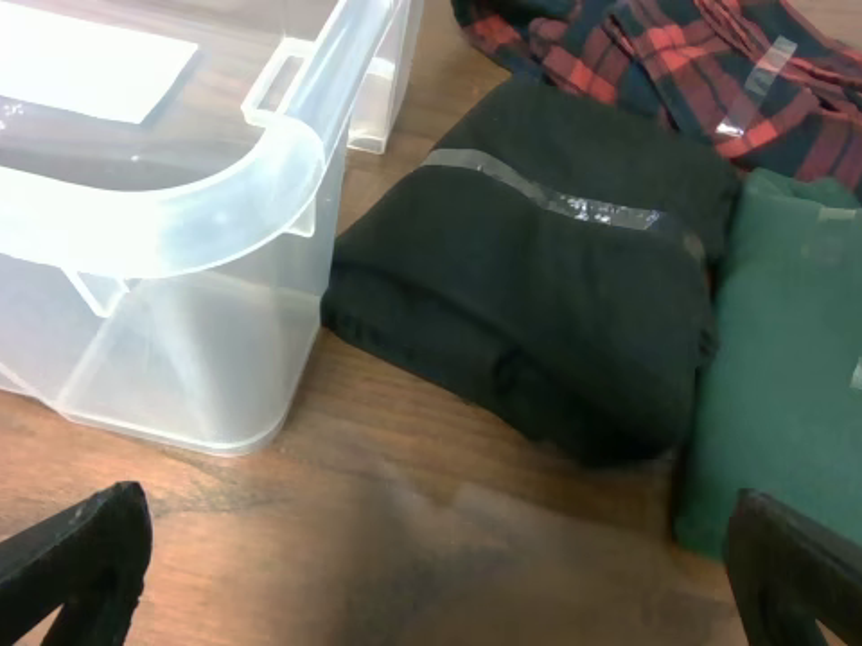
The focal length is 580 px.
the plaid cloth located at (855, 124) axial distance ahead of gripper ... 231 millimeters.
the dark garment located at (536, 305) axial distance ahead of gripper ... 112 millimeters.
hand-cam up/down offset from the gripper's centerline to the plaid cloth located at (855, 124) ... 41 millimeters up.
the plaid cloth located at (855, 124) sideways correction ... 207 millimeters to the right.
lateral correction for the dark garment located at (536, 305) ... Right.
